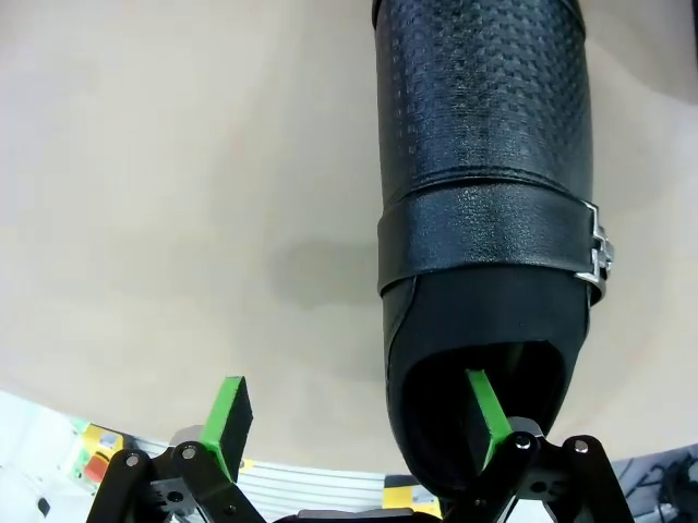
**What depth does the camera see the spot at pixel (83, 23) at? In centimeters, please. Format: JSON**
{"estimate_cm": 14.4}

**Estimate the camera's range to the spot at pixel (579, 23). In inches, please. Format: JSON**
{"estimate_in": 4.2}

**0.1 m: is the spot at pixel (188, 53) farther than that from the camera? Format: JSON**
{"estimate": true}

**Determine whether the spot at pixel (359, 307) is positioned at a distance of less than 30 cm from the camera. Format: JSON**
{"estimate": true}

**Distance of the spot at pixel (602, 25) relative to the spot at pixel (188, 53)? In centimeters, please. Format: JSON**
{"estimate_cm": 19.0}

